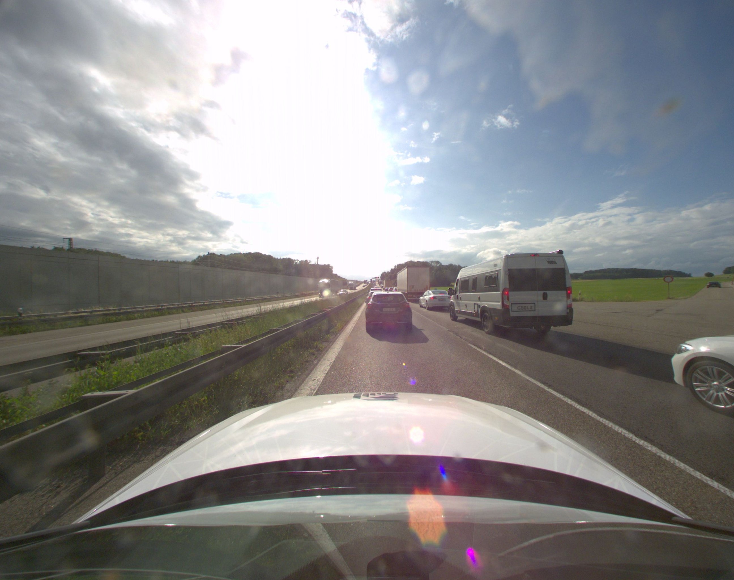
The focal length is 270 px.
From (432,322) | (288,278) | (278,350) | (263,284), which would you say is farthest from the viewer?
(288,278)

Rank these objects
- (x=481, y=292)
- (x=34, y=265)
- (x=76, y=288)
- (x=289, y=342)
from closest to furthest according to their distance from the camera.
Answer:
(x=289, y=342), (x=481, y=292), (x=34, y=265), (x=76, y=288)

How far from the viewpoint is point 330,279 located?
67.6m

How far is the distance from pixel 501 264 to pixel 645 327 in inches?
258

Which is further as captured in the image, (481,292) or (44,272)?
(44,272)

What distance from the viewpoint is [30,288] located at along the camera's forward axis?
1979 cm

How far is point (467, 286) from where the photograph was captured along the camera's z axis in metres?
10.9

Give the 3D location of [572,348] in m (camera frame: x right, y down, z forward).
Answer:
(4.86, 1.44, 6.67)

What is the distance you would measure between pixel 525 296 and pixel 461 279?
389 centimetres

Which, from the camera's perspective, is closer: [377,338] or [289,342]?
[289,342]

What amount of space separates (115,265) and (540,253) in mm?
34766

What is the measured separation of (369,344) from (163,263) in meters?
35.1

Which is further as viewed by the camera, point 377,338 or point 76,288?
point 76,288

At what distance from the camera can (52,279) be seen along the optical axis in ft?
69.5

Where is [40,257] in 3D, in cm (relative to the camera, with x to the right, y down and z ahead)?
(-2469, -228, 2042)

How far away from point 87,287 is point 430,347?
102ft

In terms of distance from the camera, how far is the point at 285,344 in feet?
21.1

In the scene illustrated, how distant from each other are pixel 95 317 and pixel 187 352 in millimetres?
19944

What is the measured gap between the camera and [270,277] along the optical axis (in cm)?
6549

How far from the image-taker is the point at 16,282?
19.0 metres

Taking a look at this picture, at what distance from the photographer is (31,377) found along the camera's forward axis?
10.8 ft

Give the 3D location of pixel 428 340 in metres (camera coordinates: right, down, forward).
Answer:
(1.66, 1.51, 8.02)

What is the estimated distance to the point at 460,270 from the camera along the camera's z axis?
12.1m
